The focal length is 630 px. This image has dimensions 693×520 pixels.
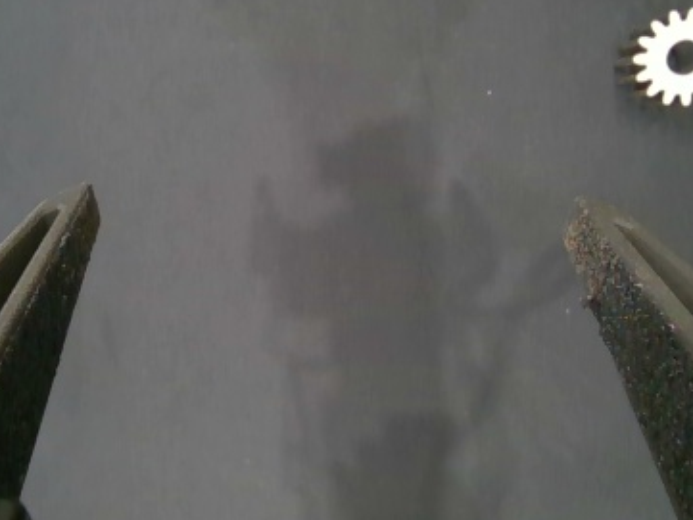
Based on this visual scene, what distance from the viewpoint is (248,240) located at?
0.346m

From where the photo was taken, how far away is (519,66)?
31.7cm

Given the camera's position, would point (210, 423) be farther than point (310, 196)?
Yes

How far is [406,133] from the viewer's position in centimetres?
32.8

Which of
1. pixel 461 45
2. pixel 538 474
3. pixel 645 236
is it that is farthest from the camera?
pixel 538 474

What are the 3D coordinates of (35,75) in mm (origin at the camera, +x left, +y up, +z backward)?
(175, 104, -329)

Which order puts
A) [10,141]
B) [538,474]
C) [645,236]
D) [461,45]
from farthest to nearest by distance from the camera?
[538,474], [10,141], [461,45], [645,236]

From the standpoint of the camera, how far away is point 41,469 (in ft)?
1.271

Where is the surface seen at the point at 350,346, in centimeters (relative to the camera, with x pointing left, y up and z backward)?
(-0.1, -4.8, -35.7)

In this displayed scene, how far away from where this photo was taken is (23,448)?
3.39 inches

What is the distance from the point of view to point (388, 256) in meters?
0.344

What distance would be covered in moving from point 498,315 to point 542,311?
23 millimetres

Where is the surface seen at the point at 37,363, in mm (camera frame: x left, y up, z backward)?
(47, -16, -90)

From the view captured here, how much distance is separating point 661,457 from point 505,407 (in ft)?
0.881

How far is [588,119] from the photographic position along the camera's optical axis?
1.056 feet

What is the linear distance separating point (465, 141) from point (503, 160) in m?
0.022

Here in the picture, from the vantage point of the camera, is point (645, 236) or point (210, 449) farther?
point (210, 449)

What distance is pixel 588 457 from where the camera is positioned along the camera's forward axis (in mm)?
365

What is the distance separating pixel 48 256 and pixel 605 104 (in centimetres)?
29.5

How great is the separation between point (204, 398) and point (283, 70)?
196 mm

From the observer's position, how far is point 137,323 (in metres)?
0.361

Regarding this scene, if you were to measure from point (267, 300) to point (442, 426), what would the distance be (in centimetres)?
12.2

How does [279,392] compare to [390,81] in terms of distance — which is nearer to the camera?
[390,81]
